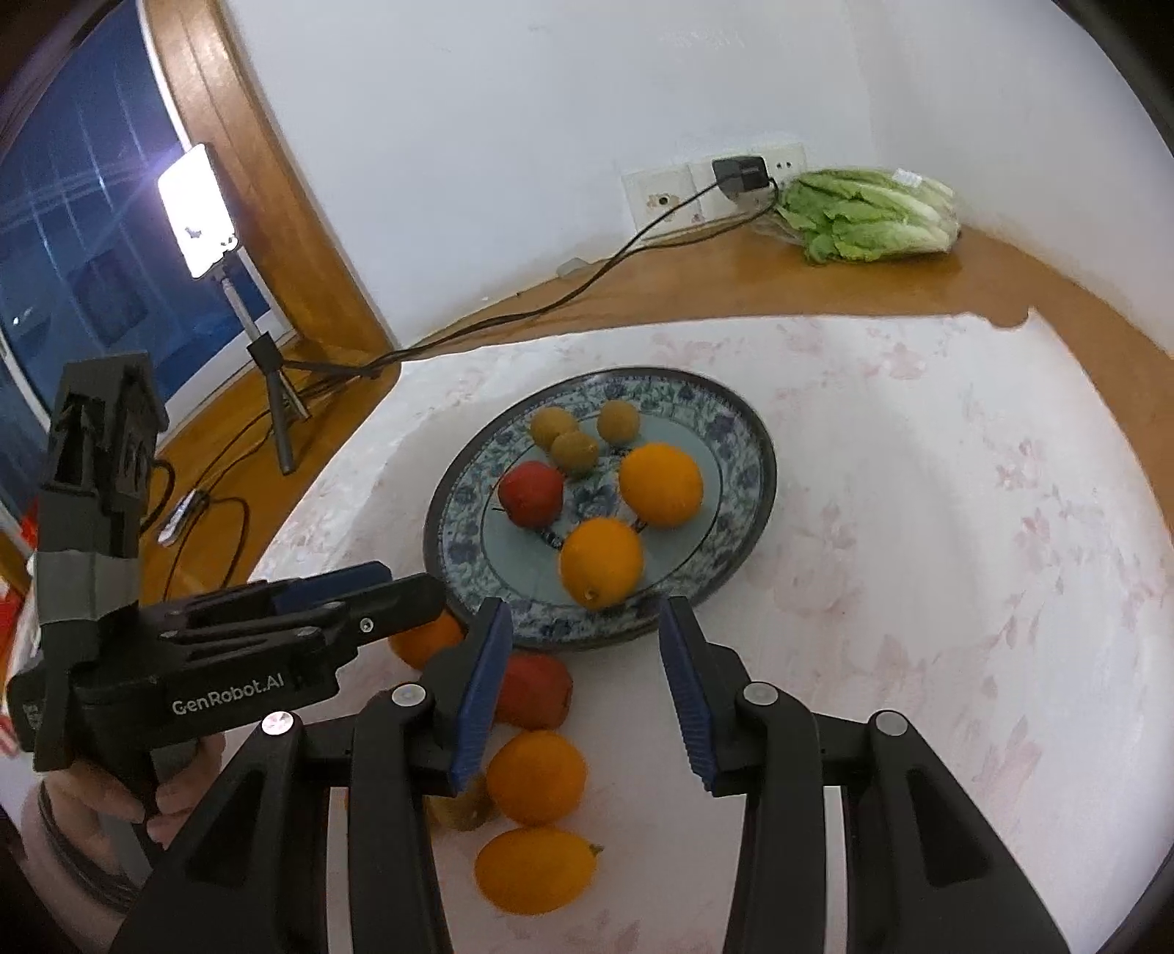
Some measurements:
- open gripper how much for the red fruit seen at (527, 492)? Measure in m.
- 0.031 meters.
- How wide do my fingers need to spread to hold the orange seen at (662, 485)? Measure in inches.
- 1.3 inches.
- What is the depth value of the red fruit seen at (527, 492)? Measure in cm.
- 20.7 centimeters.
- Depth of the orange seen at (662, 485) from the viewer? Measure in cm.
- 18.1 centimeters.
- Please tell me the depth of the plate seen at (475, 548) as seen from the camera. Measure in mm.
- 222 millimeters.
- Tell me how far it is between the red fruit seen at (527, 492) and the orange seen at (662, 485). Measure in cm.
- 6.3 centimeters.
